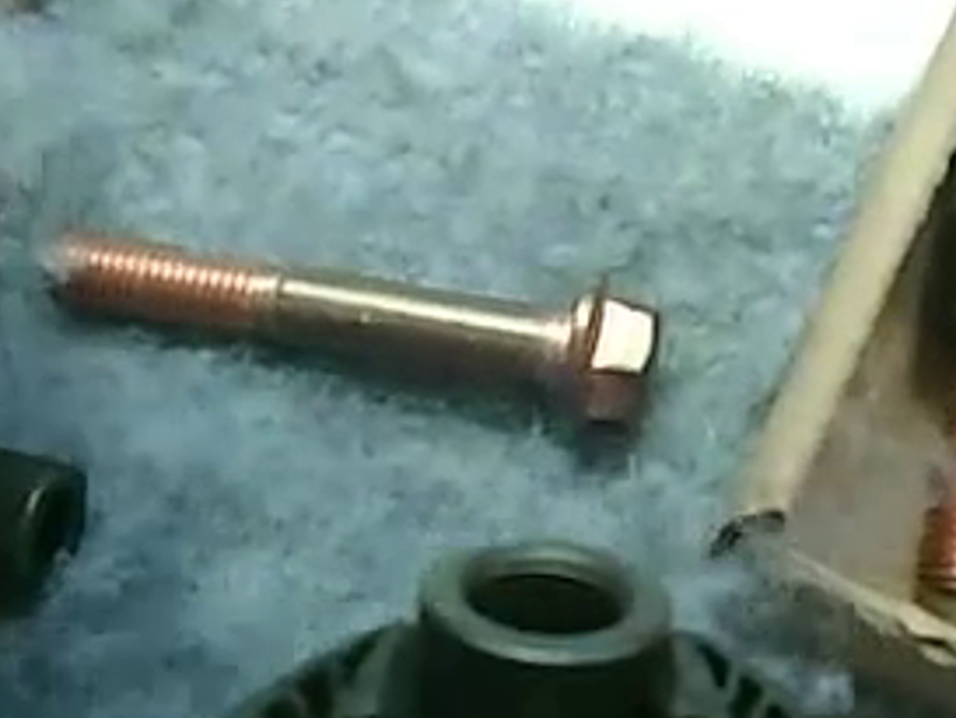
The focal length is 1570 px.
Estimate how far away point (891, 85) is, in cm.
21.1
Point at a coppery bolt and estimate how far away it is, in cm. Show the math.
Position in the image: (586, 351)
Opposite edges: (61, 239), (654, 366)
Size in pixels = √((654 - 61)² + (366 - 239)²) = 606 px
Physical size ≈ 7.4 cm
Distance = focal length · physical size / size in pixels = 1570 · 7.4 / 606 = 19.2 cm
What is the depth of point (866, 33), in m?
0.213
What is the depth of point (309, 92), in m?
0.206
